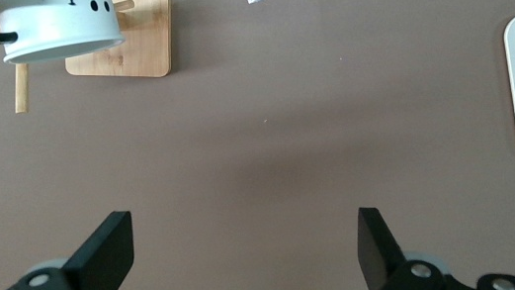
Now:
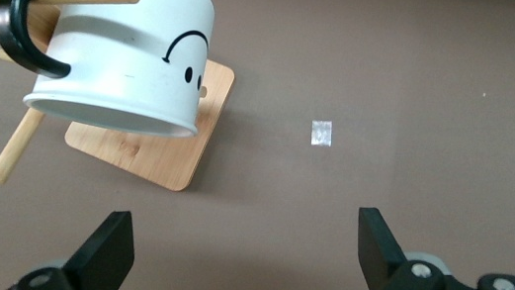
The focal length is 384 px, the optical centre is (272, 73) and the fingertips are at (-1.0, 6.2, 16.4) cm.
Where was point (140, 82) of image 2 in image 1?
[64, 25]
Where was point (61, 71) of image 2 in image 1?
[12, 38]
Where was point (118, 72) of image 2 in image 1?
[46, 24]
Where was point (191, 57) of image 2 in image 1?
out of view
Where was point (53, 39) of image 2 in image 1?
out of view
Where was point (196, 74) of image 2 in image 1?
[100, 2]
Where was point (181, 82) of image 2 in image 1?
[91, 13]
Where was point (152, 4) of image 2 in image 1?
out of view
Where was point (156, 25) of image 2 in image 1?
out of view
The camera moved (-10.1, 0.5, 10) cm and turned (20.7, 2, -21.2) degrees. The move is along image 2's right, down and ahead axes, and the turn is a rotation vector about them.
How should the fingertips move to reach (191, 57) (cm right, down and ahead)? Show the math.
Same point in image 1: out of view, so can't triangulate
Depth by eye ≈ 22.0 cm
Right of the camera = (x - centre x) * depth / focal length = (191 - 272) * 22.0 / 384 = -4.6 cm
Down from the camera = (y - centre y) * depth / focal length = (57 - 73) * 22.0 / 384 = -0.9 cm
Offset = (right, down, depth) - fingertips = (-4.6, -0.9, 22.0) - (-1.0, 6.2, 16.4) = (-3.6, -7.1, 5.6) cm
Between the fingers? no
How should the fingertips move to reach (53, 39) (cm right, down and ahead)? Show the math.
Same point in image 1: out of view, so can't triangulate
Depth by eye ≈ 20.4 cm
Right of the camera = (x - centre x) * depth / focal length = (53 - 272) * 20.4 / 384 = -11.6 cm
Down from the camera = (y - centre y) * depth / focal length = (39 - 73) * 20.4 / 384 = -1.8 cm
Offset = (right, down, depth) - fingertips = (-11.6, -1.8, 20.4) - (-1.0, 6.2, 16.4) = (-10.6, -8.0, 4.0) cm
Between the fingers? no
